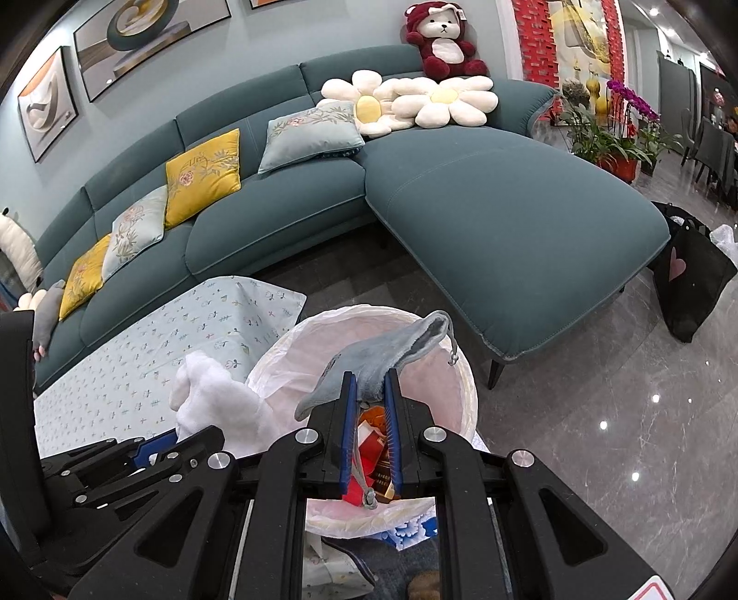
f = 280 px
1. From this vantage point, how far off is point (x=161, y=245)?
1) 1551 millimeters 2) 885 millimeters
2)
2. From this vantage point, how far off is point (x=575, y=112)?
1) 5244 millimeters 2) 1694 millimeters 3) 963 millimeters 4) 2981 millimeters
3)
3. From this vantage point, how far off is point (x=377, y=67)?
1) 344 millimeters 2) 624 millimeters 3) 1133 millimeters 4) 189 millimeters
3)
